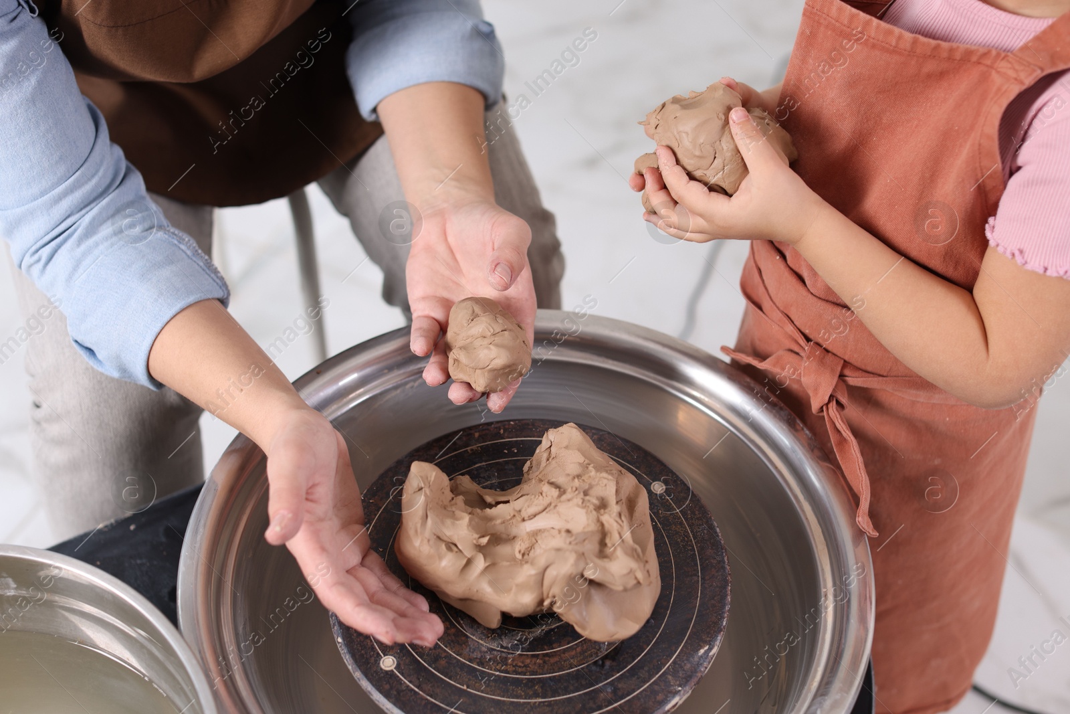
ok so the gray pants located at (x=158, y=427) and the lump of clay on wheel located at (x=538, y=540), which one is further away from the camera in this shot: the gray pants
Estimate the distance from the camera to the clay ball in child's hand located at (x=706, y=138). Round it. 69 cm from the camera.
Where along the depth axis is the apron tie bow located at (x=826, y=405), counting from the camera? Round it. Looks like 74 cm.
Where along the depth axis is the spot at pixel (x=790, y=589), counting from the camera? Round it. It's about 73 cm away.
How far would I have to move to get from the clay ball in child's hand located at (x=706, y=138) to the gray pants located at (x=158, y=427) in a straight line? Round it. ~48 cm
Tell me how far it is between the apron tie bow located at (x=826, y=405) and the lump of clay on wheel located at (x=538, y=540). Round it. That's roughly 22 cm.
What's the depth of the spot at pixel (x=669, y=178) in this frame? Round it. Close to 71 cm.
